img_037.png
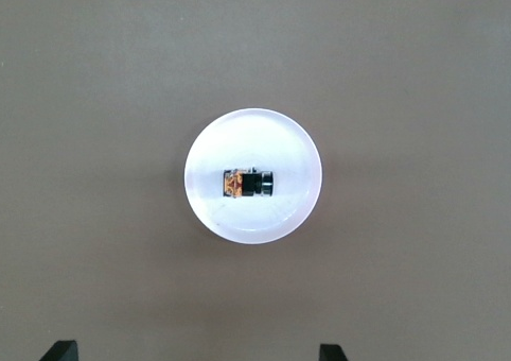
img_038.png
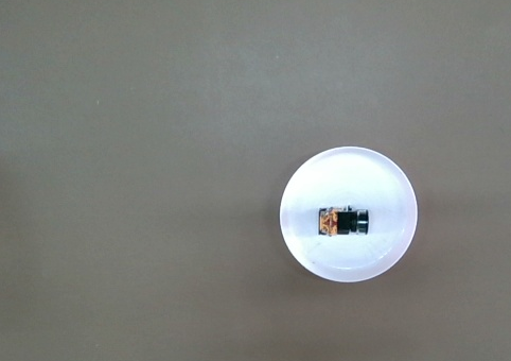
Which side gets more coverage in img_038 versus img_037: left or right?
left
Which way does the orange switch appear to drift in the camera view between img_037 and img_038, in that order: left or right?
right
